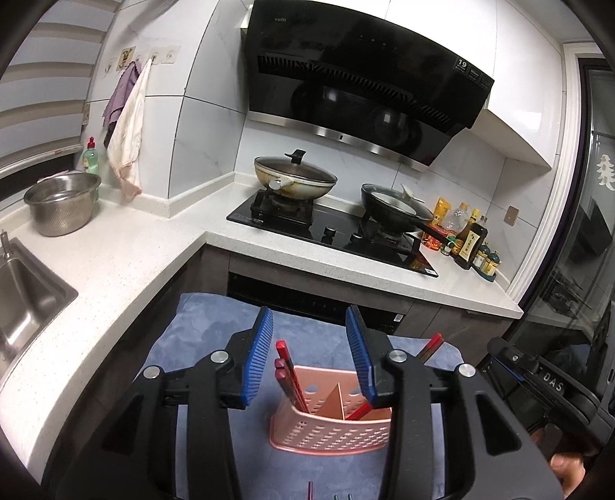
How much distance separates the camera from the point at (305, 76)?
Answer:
I'd estimate 73.6 cm.
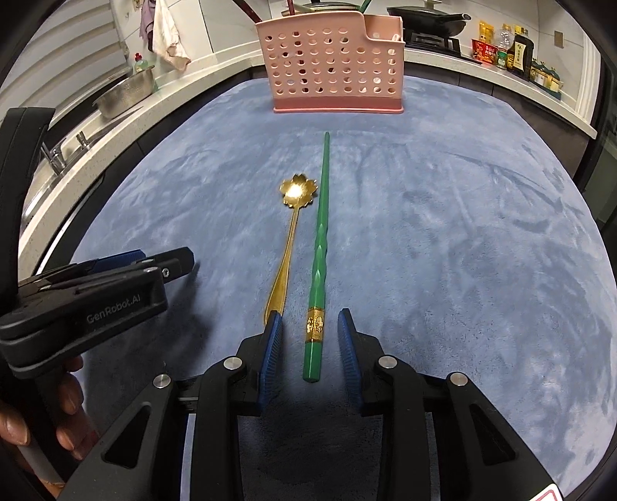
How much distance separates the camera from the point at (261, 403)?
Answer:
I'd estimate 6.6 cm.
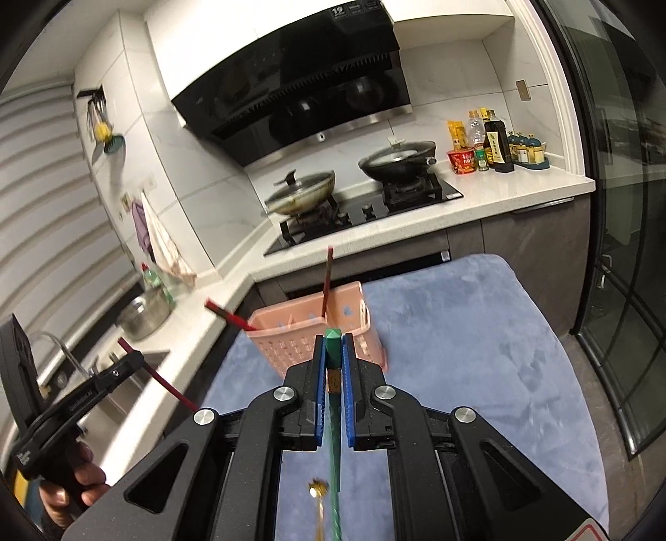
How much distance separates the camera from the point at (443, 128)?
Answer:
I'd estimate 101.4 cm.
